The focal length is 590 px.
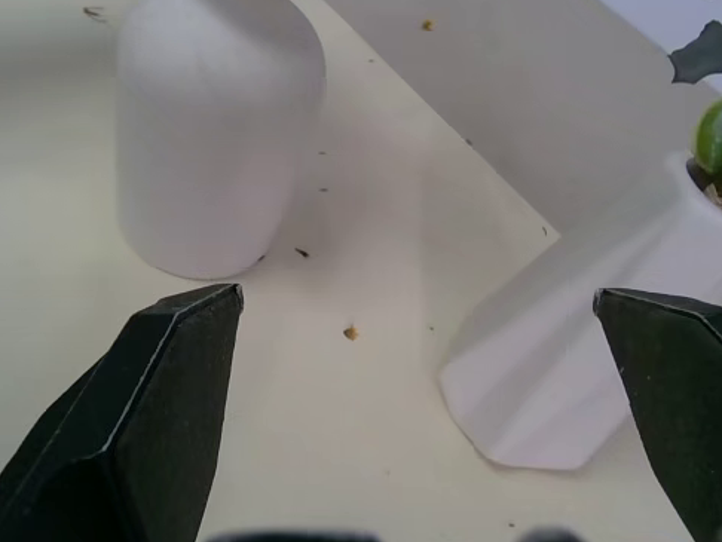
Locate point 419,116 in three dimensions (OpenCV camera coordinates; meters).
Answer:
(0.043, -0.113, 0.422)

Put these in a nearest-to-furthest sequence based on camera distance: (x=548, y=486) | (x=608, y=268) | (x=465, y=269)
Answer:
(x=608, y=268) → (x=548, y=486) → (x=465, y=269)

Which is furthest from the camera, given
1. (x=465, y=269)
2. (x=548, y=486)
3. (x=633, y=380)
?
(x=465, y=269)

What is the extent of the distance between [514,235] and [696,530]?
0.314m

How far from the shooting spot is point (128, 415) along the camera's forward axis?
6.3 centimetres

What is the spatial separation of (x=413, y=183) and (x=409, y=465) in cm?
18.4

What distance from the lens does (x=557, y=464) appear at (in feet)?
0.889

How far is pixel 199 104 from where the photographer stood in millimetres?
202

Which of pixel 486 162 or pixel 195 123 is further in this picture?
pixel 486 162

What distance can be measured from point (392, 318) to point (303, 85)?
0.133m

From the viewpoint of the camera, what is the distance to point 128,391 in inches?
2.57

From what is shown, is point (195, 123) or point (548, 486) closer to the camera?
point (195, 123)

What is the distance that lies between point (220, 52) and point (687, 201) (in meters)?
0.161

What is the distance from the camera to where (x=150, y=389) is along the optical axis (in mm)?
67

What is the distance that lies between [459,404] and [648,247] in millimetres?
116

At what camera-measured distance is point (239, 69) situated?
19.6cm

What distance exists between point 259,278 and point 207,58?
11.6 cm

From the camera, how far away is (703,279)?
0.194 m

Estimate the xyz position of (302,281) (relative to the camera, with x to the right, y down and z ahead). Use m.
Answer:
(-0.029, 0.005, 0.292)

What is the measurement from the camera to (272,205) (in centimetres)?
25.2

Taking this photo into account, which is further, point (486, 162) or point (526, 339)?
point (486, 162)

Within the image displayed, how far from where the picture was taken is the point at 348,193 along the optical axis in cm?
34.2

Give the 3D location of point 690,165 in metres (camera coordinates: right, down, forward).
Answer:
(0.114, -0.037, 0.197)
